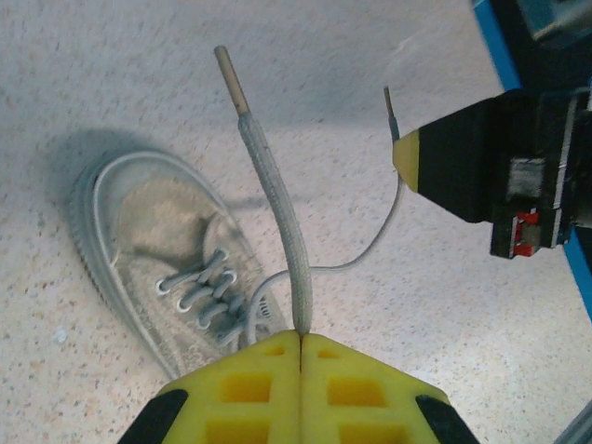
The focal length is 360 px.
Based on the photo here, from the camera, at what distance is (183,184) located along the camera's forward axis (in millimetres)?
229

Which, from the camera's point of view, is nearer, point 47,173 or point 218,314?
point 218,314

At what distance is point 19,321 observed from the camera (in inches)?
8.28

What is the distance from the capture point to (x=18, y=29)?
24.9 centimetres

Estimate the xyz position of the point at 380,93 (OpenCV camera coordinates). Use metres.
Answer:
(0.100, -0.152, 0.428)

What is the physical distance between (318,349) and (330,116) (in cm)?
32.9

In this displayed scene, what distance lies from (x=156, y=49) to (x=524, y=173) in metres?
0.287

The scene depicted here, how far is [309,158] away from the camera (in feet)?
1.147

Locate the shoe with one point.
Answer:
(152,246)

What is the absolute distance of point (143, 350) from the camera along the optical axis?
0.239 m

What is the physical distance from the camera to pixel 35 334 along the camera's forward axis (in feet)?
0.698

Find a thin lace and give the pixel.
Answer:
(382, 232)

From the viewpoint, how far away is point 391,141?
41.6 centimetres

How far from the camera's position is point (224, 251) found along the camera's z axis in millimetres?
233

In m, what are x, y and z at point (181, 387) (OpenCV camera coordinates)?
(-0.021, 0.030, 0.065)

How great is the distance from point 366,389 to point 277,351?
2.1 centimetres

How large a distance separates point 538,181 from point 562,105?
2.7 cm

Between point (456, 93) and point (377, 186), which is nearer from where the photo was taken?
point (377, 186)

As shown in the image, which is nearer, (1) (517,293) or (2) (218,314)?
(2) (218,314)
